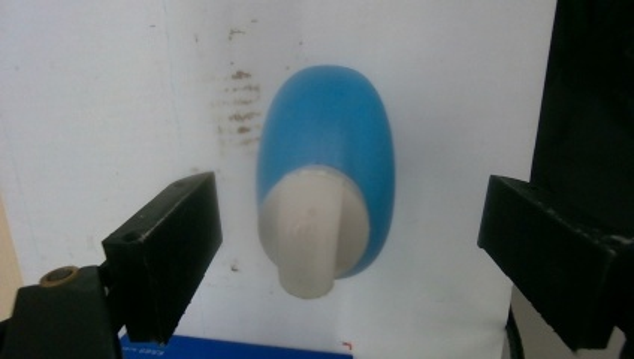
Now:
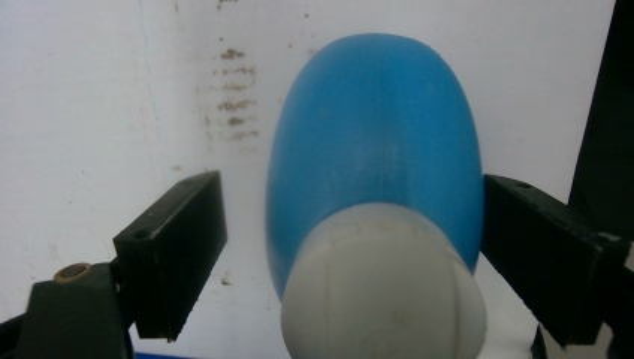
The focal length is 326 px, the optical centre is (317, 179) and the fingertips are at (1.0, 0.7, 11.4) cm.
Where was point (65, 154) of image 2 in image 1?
[102, 159]
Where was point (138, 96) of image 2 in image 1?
[164, 110]
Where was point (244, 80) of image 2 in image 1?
[250, 95]
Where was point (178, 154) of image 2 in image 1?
[196, 158]
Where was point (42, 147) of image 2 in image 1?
[84, 153]
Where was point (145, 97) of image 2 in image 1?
[170, 111]
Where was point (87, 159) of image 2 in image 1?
[121, 163]
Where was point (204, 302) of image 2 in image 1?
[216, 287]
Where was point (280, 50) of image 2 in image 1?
[279, 71]
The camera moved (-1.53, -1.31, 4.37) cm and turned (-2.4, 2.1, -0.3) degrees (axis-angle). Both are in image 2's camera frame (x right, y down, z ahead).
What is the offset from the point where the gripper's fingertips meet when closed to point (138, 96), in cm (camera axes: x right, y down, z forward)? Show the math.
Match in image 1: (164, 110)
Lens distortion: small
Without the rotation = (164, 110) rotated by (2.4, -2.1, 0.3) degrees = (148, 93)
Shift in x = 148 - 138 = 10 px
Pixels from centre = 148 - 317 = -169 px
Depth = (focal length * move right - pixels from centre * move ahead) / shift = (326 * (-1.53) - (-169) * 4.37) / 10 = (-498.78 - (-738.53)) / 10 = 239.75 / 10 = 24.0 cm
Right of the camera ~ -13.3 cm
Down from the camera ~ -6.2 cm
From the fingertips = (right, down, depth) - fingertips = (-13.3, -6.2, 24.0) - (1.0, 0.7, 11.4) = (-14.3, -6.9, 12.6) cm
Would the fingertips close on that exact spot? no
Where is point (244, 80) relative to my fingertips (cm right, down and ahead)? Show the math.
Match in image 1: (250, 95)
Lens distortion: small
Without the rotation = (250, 95) rotated by (2.4, -2.1, 0.3) degrees = (237, 79)
Shift in x = 237 - 244 = -7 px, too small to triangulate
Depth ~ 22.6 cm
Right of the camera = (x - centre x) * depth / focal length = (244 - 317) * 22.6 / 326 = -5.1 cm
Down from the camera = (y - centre y) * depth / focal length = (80 - 179) * 22.6 / 326 = -6.9 cm
From the fingertips = (right, down, depth) - fingertips = (-5.1, -6.9, 22.6) - (1.0, 0.7, 11.4) = (-6.1, -7.6, 11.2) cm
Would the fingertips close on that exact spot? no
